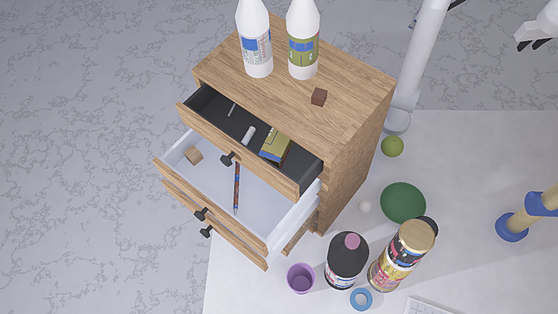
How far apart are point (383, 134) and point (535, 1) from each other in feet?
5.853

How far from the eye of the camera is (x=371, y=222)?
1150mm

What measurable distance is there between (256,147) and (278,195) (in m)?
0.123

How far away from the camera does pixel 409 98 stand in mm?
1135

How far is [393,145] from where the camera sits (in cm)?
119.4

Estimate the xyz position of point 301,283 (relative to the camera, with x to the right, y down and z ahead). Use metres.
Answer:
(0.061, 0.337, 1.078)

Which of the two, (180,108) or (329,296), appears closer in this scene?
(180,108)

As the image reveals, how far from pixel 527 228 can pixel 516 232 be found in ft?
0.118

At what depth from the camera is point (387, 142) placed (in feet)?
3.947

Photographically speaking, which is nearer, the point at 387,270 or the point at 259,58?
the point at 259,58

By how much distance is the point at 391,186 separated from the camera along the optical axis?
3.833 feet

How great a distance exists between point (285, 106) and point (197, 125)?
189 mm

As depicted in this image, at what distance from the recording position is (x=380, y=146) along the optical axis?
123.3 cm

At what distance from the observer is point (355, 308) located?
3.381 ft

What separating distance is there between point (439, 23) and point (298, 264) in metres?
0.677

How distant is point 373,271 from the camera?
3.327 ft

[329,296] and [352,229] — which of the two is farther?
[352,229]

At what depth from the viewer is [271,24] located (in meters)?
0.901

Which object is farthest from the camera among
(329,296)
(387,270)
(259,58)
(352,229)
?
(352,229)

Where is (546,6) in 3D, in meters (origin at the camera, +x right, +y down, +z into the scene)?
(0.609, -0.342, 0.918)

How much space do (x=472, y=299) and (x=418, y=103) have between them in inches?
48.26

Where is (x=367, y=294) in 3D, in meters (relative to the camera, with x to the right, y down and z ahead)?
(0.229, 0.356, 1.040)

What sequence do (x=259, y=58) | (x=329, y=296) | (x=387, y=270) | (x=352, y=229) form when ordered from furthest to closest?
(x=352, y=229), (x=329, y=296), (x=387, y=270), (x=259, y=58)
